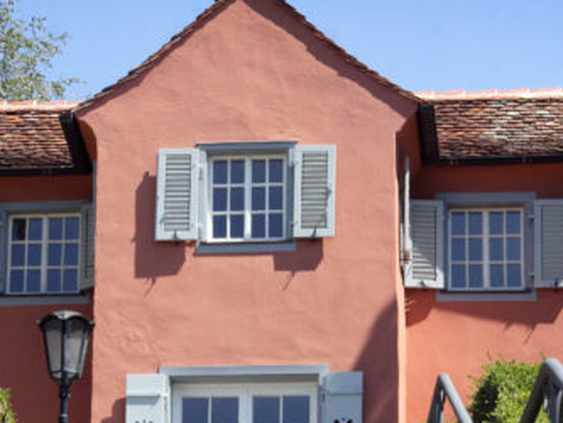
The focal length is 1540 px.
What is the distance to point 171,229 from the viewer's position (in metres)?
16.1

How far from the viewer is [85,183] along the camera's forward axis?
17.9 meters

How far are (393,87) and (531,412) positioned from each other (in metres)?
12.2

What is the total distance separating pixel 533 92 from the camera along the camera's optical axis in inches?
728

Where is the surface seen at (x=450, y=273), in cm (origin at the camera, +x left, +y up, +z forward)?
(-190, -69, 1736)

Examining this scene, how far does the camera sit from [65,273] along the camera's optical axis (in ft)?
58.0

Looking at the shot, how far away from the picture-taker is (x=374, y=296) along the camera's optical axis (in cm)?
1597

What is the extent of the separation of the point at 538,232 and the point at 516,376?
9728 mm

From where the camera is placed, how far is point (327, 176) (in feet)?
52.9

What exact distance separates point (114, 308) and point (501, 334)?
430 centimetres

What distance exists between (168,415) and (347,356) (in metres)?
1.95

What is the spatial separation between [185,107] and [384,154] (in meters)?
2.18

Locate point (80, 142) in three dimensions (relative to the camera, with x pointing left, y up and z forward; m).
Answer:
(2.25, 0.76, 17.18)

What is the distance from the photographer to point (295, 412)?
625 inches

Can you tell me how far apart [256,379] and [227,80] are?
3.20 m

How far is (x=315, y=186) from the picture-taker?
52.9ft

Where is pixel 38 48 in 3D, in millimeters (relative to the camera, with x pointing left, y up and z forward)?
(4873, 3264, 30867)

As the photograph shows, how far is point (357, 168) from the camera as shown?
16.2 m
